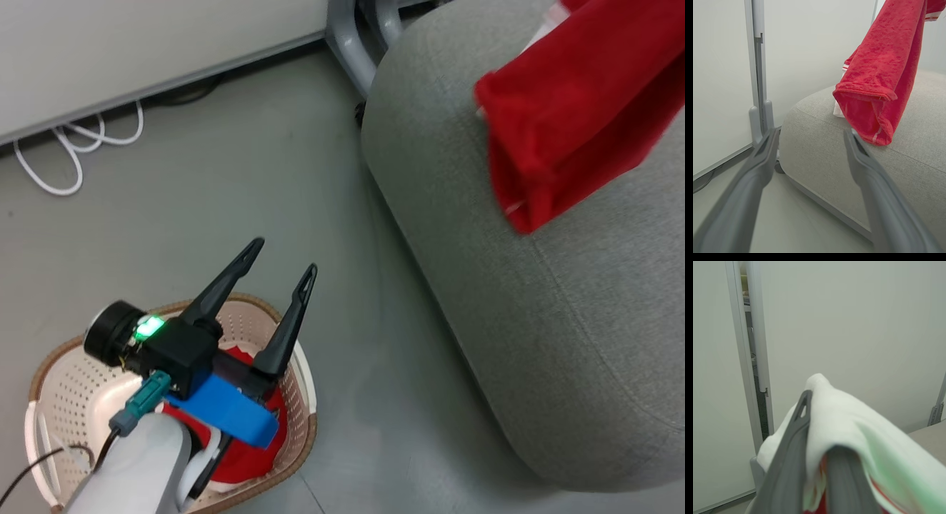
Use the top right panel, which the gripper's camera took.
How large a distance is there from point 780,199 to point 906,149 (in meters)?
0.46

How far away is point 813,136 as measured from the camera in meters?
0.43

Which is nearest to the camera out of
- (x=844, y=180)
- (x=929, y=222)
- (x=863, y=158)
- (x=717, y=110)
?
(x=863, y=158)

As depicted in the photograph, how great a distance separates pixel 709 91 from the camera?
49.9cm

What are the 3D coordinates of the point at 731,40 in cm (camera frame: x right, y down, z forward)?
(-26.6, -26.0, 50.1)

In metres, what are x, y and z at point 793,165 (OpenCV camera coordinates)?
(-0.075, 0.111, 0.501)

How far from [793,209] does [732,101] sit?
41.9 cm

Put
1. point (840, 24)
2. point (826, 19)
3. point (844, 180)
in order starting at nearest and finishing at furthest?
point (844, 180) < point (826, 19) < point (840, 24)

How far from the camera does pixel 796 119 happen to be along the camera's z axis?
468 mm

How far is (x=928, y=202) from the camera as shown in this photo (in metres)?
0.30

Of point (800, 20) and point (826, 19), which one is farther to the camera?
point (826, 19)

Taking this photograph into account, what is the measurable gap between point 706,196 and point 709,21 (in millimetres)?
550

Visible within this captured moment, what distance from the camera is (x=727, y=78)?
533 millimetres

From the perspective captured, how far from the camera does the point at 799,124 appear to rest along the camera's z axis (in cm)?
45.4

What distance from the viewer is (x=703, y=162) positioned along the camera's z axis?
56.5cm

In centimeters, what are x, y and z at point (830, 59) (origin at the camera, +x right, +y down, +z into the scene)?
(6.5, -40.2, 101.1)

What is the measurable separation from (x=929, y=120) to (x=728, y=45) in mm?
585

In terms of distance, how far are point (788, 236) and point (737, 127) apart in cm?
40.3

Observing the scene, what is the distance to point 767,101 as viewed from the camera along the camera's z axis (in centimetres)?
71.5

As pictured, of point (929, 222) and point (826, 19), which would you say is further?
point (826, 19)

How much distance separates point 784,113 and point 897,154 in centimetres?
61.7

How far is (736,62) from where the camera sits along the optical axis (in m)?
0.54

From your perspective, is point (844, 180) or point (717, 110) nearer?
point (844, 180)
